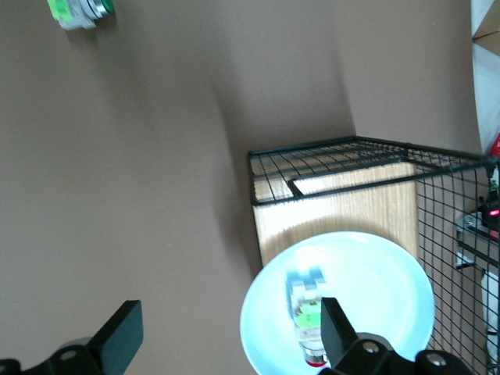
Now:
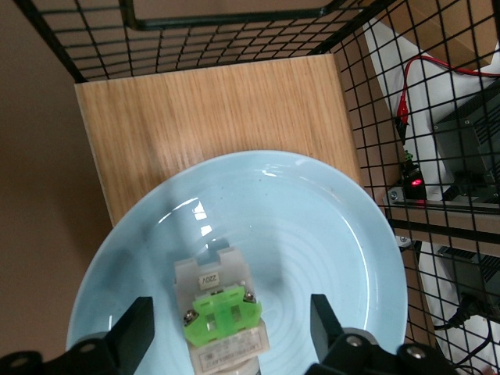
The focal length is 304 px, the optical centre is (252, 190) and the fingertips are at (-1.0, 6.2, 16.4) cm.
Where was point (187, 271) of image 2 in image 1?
[298, 290]
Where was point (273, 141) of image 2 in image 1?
[359, 216]
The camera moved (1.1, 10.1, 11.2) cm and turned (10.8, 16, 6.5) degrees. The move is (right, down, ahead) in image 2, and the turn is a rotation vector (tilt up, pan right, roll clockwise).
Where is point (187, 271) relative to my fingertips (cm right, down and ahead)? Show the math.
In image 1: (298, 290)
Lens distortion: small
With the camera's turn undone = (298, 290) rotated by (-10.8, -16, -6.5) degrees = (228, 356)
Parallax in y = 356 - 271 = 85 px
Pixels from centre = 356 - 190 = 166 px
Depth = (focal length * move down - pixels from centre * move ahead) / parallax = (304 * 10.1 - 166 * 11.2) / 85 = (3070.4 - 1859.2) / 85 = 1211.2 / 85 = 14.2 cm
Right of the camera = (x - centre x) * depth / focal length = (187 - 252) * 14.2 / 304 = -3.0 cm
Down from the camera = (y - centre y) * depth / focal length = (271 - 190) * 14.2 / 304 = 3.8 cm
From the fingertips = (right, down, depth) - fingertips = (-3.0, 3.8, 14.2) - (-1.0, 6.2, 16.4) = (-2.0, -2.4, -2.2) cm
Would closing now pinch that exact spot? no
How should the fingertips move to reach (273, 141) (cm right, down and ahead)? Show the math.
In image 1: (359, 216)
Lens distortion: small
With the camera's turn undone = (359, 216) rotated by (-10.8, -16, -6.5) degrees = (277, 265)
Parallax in y = 265 - 141 = 124 px
Pixels from centre = 265 - 190 = 75 px
Depth = (focal length * move down - pixels from centre * move ahead) / parallax = (304 * 10.1 - 75 * 11.2) / 124 = (3070.4 - 840) / 124 = 2230.4 / 124 = 18.0 cm
Right of the camera = (x - centre x) * depth / focal length = (273 - 252) * 18.0 / 304 = 1.2 cm
Down from the camera = (y - centre y) * depth / focal length = (141 - 190) * 18.0 / 304 = -2.9 cm
From the fingertips = (right, down, depth) - fingertips = (1.2, -2.9, 18.0) - (-1.0, 6.2, 16.4) = (2.2, -9.1, 1.6) cm
Would closing now pinch that exact spot? no
